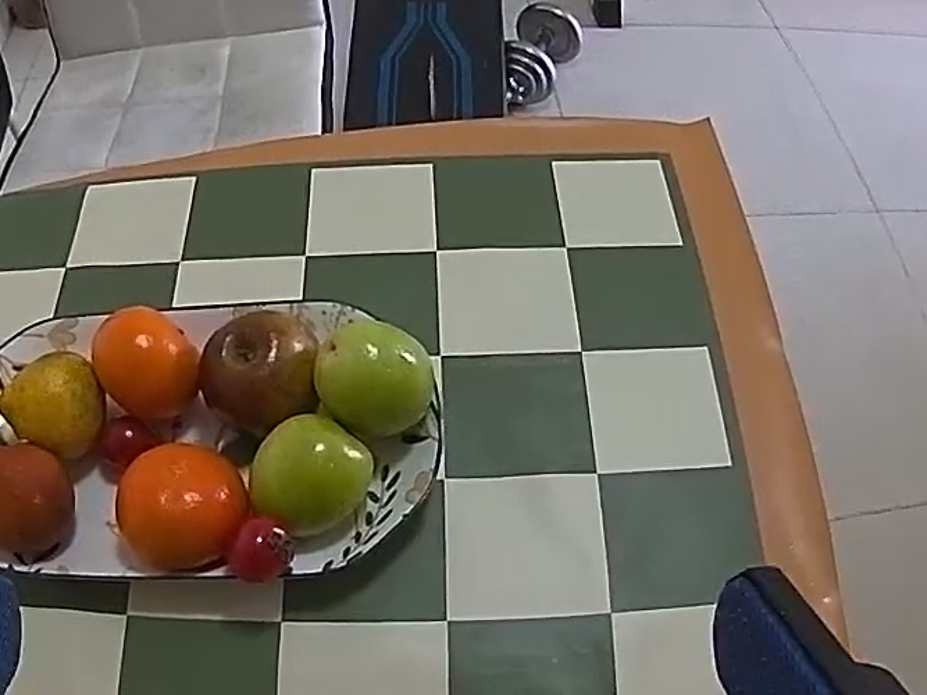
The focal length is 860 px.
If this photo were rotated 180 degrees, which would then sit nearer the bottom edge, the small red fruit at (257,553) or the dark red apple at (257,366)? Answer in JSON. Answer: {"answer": "the dark red apple"}
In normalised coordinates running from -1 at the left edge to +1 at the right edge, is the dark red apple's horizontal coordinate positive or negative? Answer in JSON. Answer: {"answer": "negative"}
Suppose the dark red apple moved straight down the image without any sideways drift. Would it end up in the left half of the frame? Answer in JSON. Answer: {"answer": "yes"}
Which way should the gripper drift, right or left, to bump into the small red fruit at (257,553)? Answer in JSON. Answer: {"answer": "left"}
